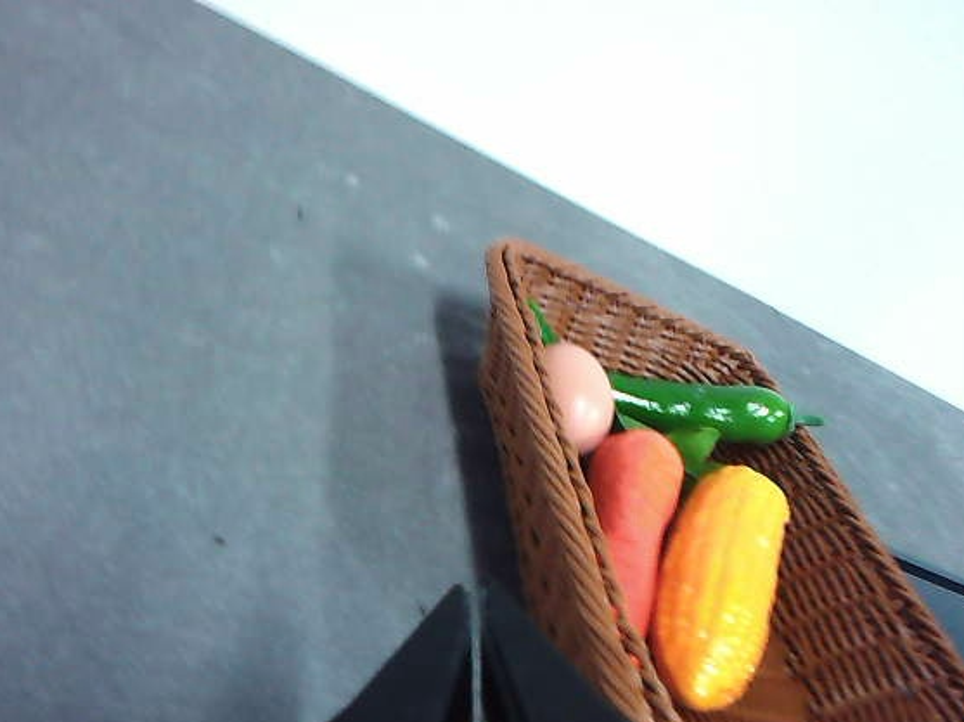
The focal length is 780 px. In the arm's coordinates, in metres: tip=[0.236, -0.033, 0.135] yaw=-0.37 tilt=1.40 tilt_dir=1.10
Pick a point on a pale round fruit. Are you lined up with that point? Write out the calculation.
Pale round fruit: pixel (578, 397)
Where the gripper would land, going straight down: below the image
Offset right in the image: about 0.085 m
Offset up in the image: about 0.218 m
Image right, in the arm's axes = (cos(yaw), sin(yaw)) = (cos(-0.37), sin(-0.37)) = (0.932, -0.362)
Image up, in the arm's axes = (-sin(yaw), cos(yaw)) = (0.362, 0.932)
Move = offset right * image right + offset up * image up = 0.085 * (0.932, -0.362) + 0.218 * (0.362, 0.932) = (0.158, 0.172) m
Goal = tip + move = (0.236, -0.033) + (0.158, 0.172) = (0.394, 0.139) m
Length of the move = sqrt(0.158^2 + 0.172^2) = 0.234 m
Lined up (within 0.02 m)? 0.234 >= 0.02, so no
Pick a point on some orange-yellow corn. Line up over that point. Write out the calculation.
Orange-yellow corn: pixel (720, 586)
Where the gripper would land, going straight down: below the image
Offset right in the image: about 0.135 m
Offset up in the image: about 0.124 m
Image right, in the arm's axes = (cos(yaw), sin(yaw)) = (cos(-0.37), sin(-0.37)) = (0.932, -0.362)
Image up, in the arm's axes = (-sin(yaw), cos(yaw)) = (0.362, 0.932)
Move = offset right * image right + offset up * image up = 0.135 * (0.932, -0.362) + 0.124 * (0.362, 0.932) = (0.171, 0.067) m
Goal = tip + move = (0.236, -0.033) + (0.171, 0.067) = (0.407, 0.034) m
Length of the move = sqrt(0.171^2 + 0.067^2) = 0.184 m
Lined up to begin with (within 0.02 m)? 0.184 >= 0.02, so no
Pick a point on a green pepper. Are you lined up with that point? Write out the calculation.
Green pepper: pixel (705, 411)
Where the gripper would land, going straight down: below the image
Offset right in the image: about 0.168 m
Offset up in the image: about 0.266 m
Image right, in the arm's axes = (cos(yaw), sin(yaw)) = (cos(-0.37), sin(-0.37)) = (0.932, -0.362)
Image up, in the arm's axes = (-sin(yaw), cos(yaw)) = (0.362, 0.932)
Move = offset right * image right + offset up * image up = 0.168 * (0.932, -0.362) + 0.266 * (0.362, 0.932) = (0.253, 0.187) m
Goal = tip + move = (0.236, -0.033) + (0.253, 0.187) = (0.489, 0.154) m
Length of the move = sqrt(0.253^2 + 0.187^2) = 0.315 m
Lined up (within 0.02 m)? 0.315 >= 0.02, so no
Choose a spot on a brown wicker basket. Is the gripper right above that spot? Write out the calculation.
Brown wicker basket: pixel (880, 658)
Where the gripper would land, going straight down: below the image
Offset right in the image: about 0.234 m
Offset up in the image: about 0.141 m
Image right, in the arm's axes = (cos(yaw), sin(yaw)) = (cos(-0.37), sin(-0.37)) = (0.932, -0.362)
Image up, in the arm's axes = (-sin(yaw), cos(yaw)) = (0.362, 0.932)
Move = offset right * image right + offset up * image up = 0.234 * (0.932, -0.362) + 0.141 * (0.362, 0.932) = (0.269, 0.047) m
Goal = tip + move = (0.236, -0.033) + (0.269, 0.047) = (0.505, 0.014) m
Length of the move = sqrt(0.269^2 + 0.047^2) = 0.273 m
Lined up (within 0.02 m)? 0.273 >= 0.02, so no
